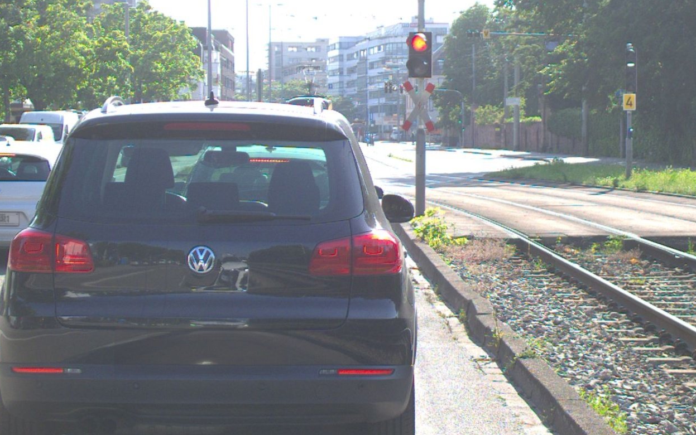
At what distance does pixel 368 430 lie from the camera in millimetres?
7902

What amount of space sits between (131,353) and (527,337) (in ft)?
20.5

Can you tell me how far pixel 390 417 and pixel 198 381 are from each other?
800mm

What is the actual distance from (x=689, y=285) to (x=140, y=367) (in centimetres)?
1298

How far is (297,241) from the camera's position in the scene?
303 inches

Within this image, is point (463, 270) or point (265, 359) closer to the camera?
point (265, 359)

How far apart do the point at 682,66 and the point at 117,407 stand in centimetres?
6314

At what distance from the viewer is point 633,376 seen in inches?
487

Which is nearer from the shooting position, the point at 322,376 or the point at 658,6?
the point at 322,376

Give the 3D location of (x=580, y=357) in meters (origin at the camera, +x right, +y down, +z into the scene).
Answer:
(1.58, 0.94, 13.01)

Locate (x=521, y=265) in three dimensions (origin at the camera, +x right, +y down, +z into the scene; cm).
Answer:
(204, 57, 2251)

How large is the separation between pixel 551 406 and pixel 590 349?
2851 mm

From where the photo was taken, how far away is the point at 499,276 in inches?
801

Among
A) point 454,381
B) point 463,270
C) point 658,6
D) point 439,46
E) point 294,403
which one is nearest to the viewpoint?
point 294,403

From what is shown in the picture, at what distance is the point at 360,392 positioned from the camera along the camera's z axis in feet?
25.3

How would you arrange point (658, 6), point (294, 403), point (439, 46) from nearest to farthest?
point (294, 403)
point (439, 46)
point (658, 6)

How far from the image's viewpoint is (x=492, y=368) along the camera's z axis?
42.1 ft

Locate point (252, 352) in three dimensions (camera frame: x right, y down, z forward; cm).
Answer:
(-38, 54, 764)

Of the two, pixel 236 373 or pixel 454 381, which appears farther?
pixel 454 381

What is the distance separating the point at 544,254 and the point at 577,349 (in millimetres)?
10953

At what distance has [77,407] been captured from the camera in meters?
7.70

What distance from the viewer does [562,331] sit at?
14.8m

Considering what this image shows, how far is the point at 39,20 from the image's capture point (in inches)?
2903
